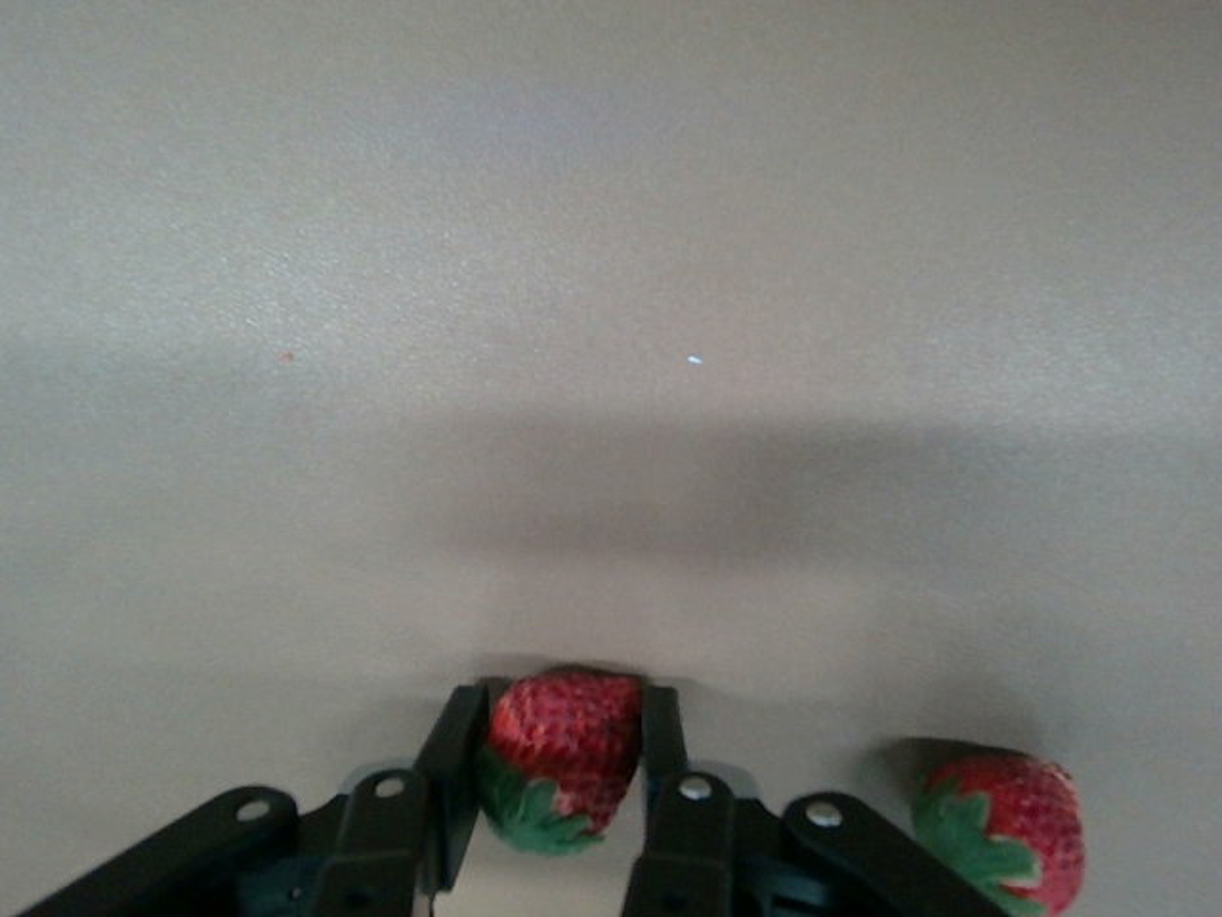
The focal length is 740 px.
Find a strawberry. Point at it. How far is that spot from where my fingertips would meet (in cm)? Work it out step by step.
Where the fingertips would meet: pixel (567, 730), depth ≈ 16.4 cm
Strawberry: pixel (558, 755), depth ≈ 13.6 cm
Forward = object depth - fingertip depth = 13.6 - 16.4 = -2.8 cm
Right of the fingertips ≈ 0.0 cm
Down from the fingertips ≈ -0.6 cm
Straight-line distance = √(forward² + right² + down²) = √((-2.8)² + 0.0² + (-0.6)²) = 2.9 cm
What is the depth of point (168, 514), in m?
0.157
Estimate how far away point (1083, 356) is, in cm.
15.5
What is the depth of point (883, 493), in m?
0.158
